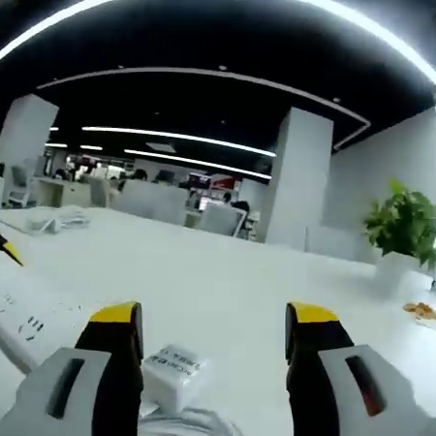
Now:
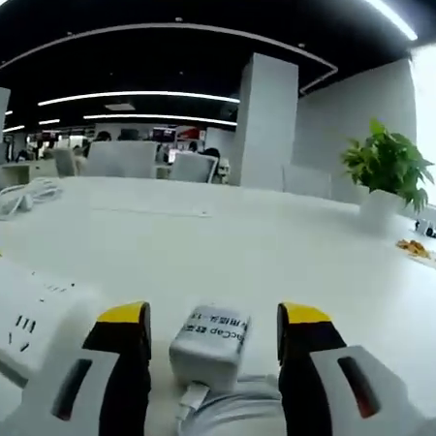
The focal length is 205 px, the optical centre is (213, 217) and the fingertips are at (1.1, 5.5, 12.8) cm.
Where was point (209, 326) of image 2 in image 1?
[169, 360]
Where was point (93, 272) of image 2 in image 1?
[104, 297]
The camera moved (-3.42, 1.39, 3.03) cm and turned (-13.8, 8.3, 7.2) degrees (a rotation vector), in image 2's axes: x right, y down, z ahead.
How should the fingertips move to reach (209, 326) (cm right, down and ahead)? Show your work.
In image 1: (169, 360)
Lens distortion: large, but it mostly cancels out here
Without the rotation = (169, 360) rotated by (13.8, -8.3, -7.2) degrees = (158, 305)
Parallax in x = 158 - 209 = -51 px
Pixels from centre = 158 - 213 = -55 px
Depth = (focal length * move right - pixels from centre * move ahead) / parallax = (205 * (-3.42) - (-55) * 3.03) / (-51) = (-701.1 - (-166.65)) / (-51) = -534.45 / (-51) = 10.5 cm
Right of the camera ≈ -0.3 cm
Down from the camera ≈ 6.2 cm
Offset = (right, down, depth) - fingertips = (-0.3, 6.2, 10.5) - (1.1, 5.5, 12.8) = (-1.4, 0.7, -2.3) cm
Between the fingers? yes
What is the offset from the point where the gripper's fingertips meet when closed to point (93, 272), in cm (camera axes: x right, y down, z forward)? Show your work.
In image 1: (104, 297)
Lens distortion: too large to triangulate
Estimated depth ≈ 19.0 cm
Right of the camera ≈ -13.1 cm
Down from the camera ≈ 6.0 cm
Offset = (right, down, depth) - fingertips = (-13.1, 6.0, 19.0) - (1.1, 5.5, 12.8) = (-14.2, 0.5, 6.2) cm
Between the fingers? no
